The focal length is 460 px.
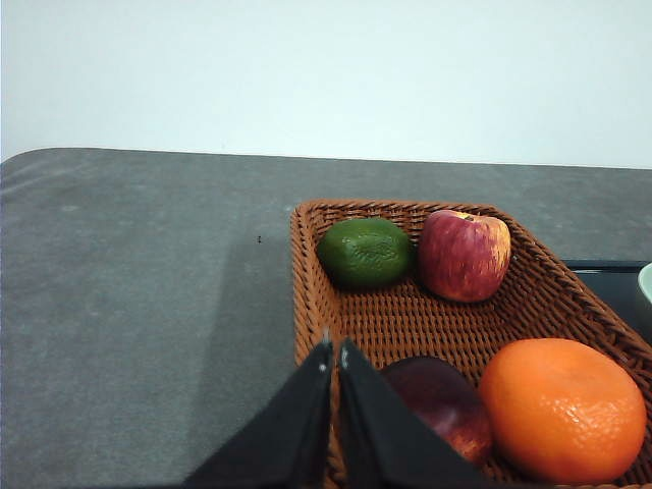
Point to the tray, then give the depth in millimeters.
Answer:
[611,290], 428 millimeters

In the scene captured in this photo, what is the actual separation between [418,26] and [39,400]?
0.630 meters

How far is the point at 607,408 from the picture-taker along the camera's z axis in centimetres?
20.9

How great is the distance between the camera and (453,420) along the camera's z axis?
200 millimetres

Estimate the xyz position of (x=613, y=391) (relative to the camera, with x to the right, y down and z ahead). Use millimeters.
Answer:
(127, 69, 215)

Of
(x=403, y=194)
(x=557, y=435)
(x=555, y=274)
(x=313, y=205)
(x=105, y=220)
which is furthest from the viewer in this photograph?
(x=403, y=194)

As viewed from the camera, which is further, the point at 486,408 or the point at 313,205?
the point at 313,205

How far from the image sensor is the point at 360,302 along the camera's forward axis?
0.368 m

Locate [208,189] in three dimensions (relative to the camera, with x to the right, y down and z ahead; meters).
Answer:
(-0.164, -0.068, 0.582)

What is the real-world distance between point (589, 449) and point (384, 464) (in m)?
0.174

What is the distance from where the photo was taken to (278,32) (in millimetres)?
649

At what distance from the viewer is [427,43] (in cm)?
67.4

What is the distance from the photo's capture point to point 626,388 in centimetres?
21.9

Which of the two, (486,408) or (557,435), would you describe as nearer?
(557,435)

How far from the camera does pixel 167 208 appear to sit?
1.725ft

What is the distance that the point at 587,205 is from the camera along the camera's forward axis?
24.71 inches

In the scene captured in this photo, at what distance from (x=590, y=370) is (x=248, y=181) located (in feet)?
1.590

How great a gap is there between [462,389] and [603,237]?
41.4cm

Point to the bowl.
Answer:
(647, 282)
